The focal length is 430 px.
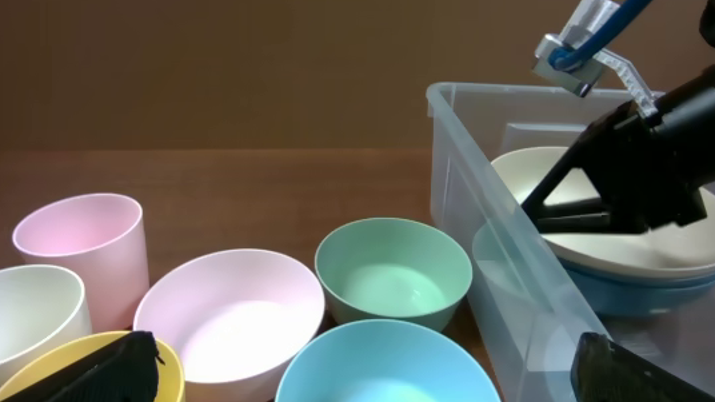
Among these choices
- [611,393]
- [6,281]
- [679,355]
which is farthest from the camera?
[679,355]

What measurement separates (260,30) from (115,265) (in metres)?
0.35

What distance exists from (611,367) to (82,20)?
2.013 ft

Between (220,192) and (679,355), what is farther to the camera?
(220,192)

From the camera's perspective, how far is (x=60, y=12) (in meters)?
0.50

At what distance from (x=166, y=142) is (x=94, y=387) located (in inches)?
22.39

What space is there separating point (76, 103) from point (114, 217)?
0.32 meters

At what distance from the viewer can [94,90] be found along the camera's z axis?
1.795 feet

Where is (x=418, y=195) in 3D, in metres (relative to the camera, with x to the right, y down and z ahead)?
(0.072, -0.006, 0.510)

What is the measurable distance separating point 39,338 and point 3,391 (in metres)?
0.09

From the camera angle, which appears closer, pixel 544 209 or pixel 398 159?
pixel 544 209

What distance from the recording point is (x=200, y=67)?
1.795 ft

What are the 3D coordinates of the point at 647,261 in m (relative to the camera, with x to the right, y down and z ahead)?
(0.250, 0.052, 0.363)

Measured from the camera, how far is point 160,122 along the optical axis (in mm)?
576

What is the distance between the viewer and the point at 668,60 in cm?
60.4

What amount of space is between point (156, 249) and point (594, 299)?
372 millimetres

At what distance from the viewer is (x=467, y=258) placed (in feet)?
1.08

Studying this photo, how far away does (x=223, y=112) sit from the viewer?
579 millimetres

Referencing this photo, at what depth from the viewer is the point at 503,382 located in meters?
0.28

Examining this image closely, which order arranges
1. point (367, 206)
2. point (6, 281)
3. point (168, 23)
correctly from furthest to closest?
1. point (168, 23)
2. point (367, 206)
3. point (6, 281)

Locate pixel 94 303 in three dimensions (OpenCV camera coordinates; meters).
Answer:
(-0.172, 0.067, 0.285)

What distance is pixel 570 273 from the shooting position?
304 millimetres

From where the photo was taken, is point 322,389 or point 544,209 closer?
point 322,389
